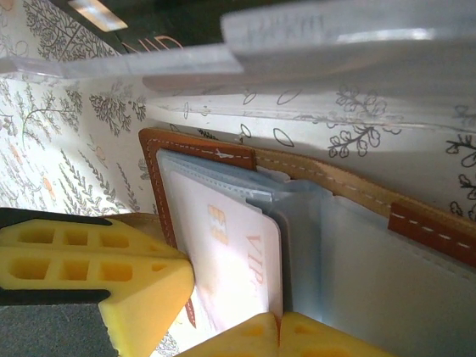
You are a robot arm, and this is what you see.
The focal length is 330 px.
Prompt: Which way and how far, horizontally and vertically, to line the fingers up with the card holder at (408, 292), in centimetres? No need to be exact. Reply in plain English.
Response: Move 3 cm to the right and 2 cm up.

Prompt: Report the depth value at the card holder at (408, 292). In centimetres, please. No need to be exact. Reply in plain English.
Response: Approximately 8 cm.

